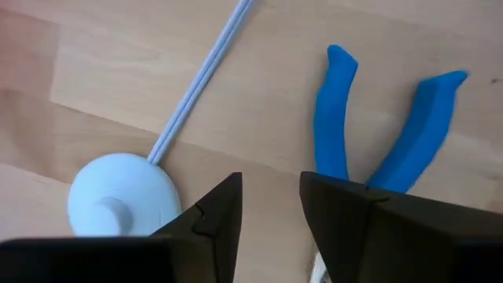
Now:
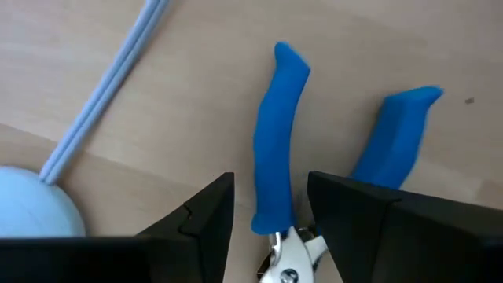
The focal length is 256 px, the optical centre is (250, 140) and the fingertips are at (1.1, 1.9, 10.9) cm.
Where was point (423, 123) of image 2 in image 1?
[452, 104]
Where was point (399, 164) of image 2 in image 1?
[430, 141]
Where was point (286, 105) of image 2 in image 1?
[338, 98]
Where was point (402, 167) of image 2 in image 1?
[432, 144]
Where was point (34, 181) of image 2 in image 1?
[143, 164]
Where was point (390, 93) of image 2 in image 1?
[424, 78]
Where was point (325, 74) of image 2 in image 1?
[371, 66]
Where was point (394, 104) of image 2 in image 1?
[426, 88]
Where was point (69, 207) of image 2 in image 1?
[169, 181]
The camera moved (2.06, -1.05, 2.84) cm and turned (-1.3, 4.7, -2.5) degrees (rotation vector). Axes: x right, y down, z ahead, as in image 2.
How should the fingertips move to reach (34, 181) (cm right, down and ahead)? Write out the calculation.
In image 1: (143, 164)
Lens distortion: small
With the camera's turn undone = (143, 164) rotated by (1.3, -4.7, 2.5) degrees = (117, 154)
Parallax in x = 117 - 34 = 83 px
Pixels from centre = 117 - 250 = -133 px
Depth = (focal length * move right - pixels from centre * move ahead) / parallax = (256 * 2.06 - (-133) * 2.84) / 83 = (527.36 - (-377.72)) / 83 = 905.08 / 83 = 10.9 cm
Right of the camera ≈ -9.4 cm
Down from the camera ≈ 1.8 cm
From the fingertips = (right, down, depth) - fingertips = (-9.4, 1.8, 10.9) - (1.1, 1.9, 10.9) = (-10.5, -0.1, 0.0) cm
Between the fingers? no
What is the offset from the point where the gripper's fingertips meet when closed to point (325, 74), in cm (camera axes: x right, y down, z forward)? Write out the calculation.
In image 1: (371, 66)
Lens distortion: small
With the camera's turn undone = (371, 66) rotated by (1.3, -4.7, 2.5) degrees = (350, 67)
Parallax in x = 350 - 325 = 25 px
Pixels from centre = 350 - 250 = 100 px
Depth = (focal length * move right - pixels from centre * move ahead) / parallax = (256 * 2.06 - 100 * 2.84) / 25 = (527.36 - 284) / 25 = 243.36 / 25 = 9.7 cm
Right of the camera = (x - centre x) * depth / focal length = (325 - 250) * 9.7 / 256 = 2.8 cm
Down from the camera = (y - centre y) * depth / focal length = (74 - 140) * 9.7 / 256 = -2.5 cm
From the fingertips = (right, down, depth) - fingertips = (2.8, -2.5, 9.7) - (1.1, 1.9, 10.9) = (1.7, -4.4, -1.2) cm
Between the fingers? no
